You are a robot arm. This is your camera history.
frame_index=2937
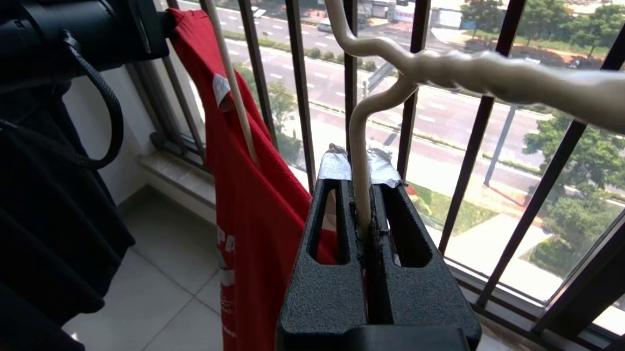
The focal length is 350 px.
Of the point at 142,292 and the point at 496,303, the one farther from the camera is the point at 142,292.
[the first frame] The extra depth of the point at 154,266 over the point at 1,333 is 0.82 m.
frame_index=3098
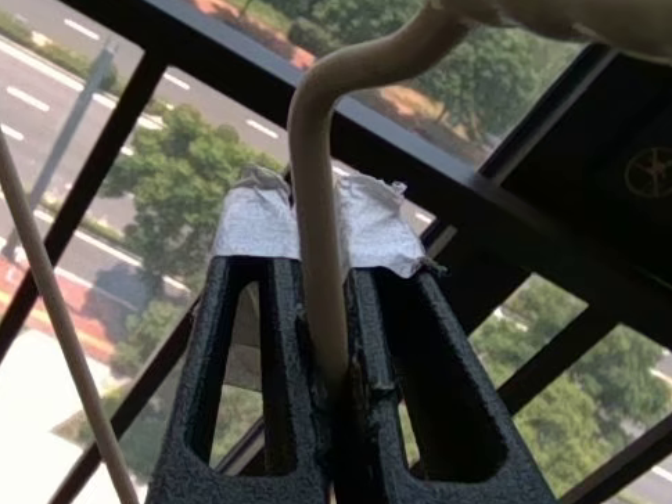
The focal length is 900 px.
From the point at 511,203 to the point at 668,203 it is 0.10 m.
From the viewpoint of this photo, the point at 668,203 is 0.58 m away.
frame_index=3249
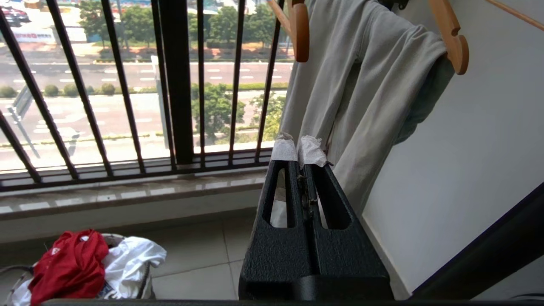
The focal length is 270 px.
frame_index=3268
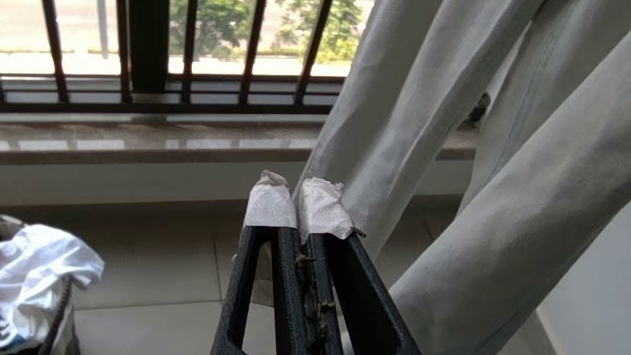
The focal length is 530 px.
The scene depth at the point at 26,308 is 0.67 m.
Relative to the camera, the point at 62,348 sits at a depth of 0.70 m.
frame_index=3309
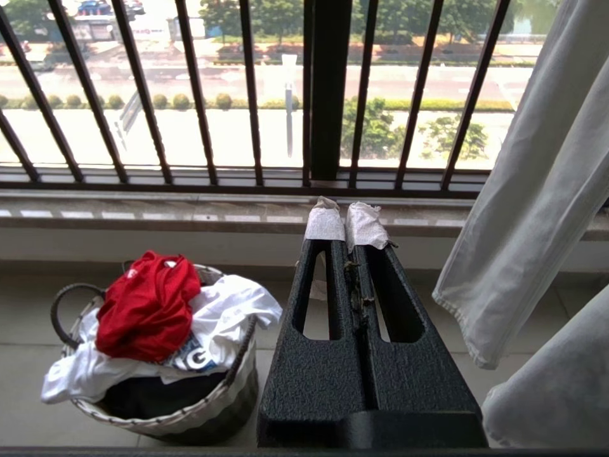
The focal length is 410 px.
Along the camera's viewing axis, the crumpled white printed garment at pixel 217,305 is 0.73 m out.
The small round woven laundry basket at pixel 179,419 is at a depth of 0.62 m.
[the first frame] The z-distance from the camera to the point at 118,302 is 1.28 m.
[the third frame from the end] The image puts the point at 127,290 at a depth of 0.73 m.
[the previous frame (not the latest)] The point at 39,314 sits 0.67 m from the camera.
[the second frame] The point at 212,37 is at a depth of 0.50 m.
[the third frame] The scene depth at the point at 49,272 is 0.70 m.
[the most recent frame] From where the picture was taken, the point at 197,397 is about 0.66 m away.
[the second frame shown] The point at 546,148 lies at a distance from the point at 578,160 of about 0.02 m.
